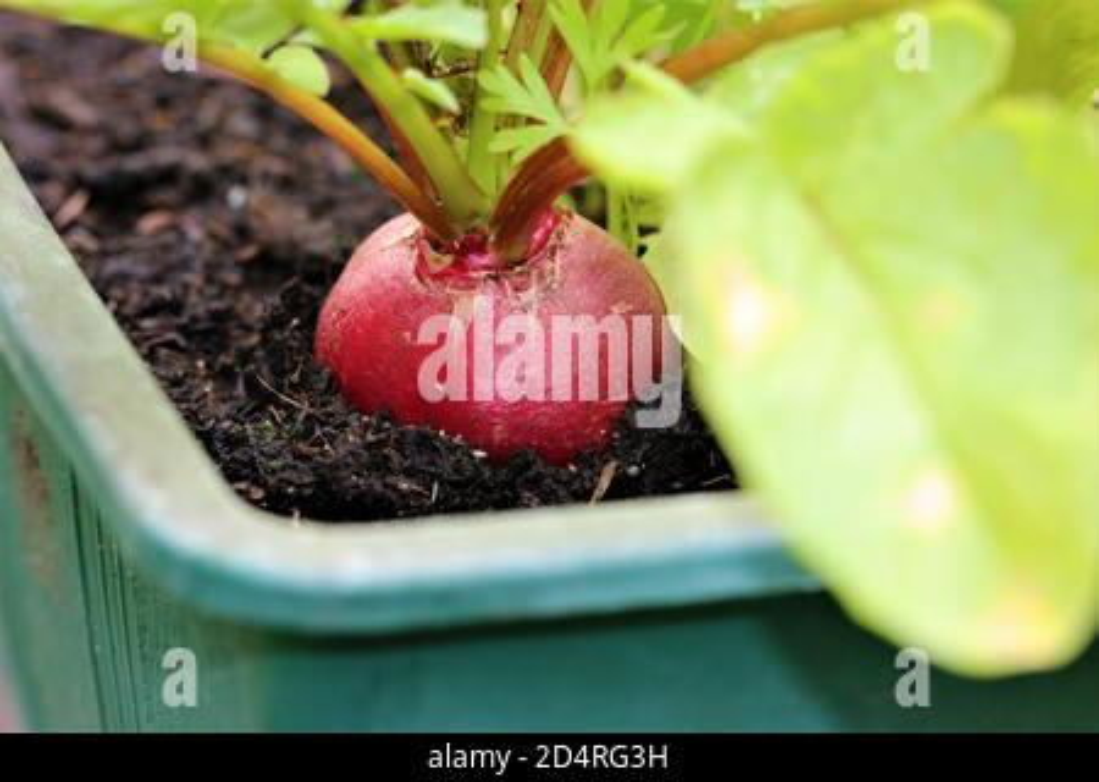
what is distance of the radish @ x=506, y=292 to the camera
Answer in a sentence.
I'd estimate 29.8 cm.
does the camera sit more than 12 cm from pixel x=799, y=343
Yes.
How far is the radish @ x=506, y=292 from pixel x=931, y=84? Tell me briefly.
Best guess: 6.7 cm.
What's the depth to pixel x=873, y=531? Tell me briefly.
Somewhere near 22.9 cm.
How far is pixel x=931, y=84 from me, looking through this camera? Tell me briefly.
Approximately 24.2 cm.
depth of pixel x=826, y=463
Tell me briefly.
23.1 cm from the camera.
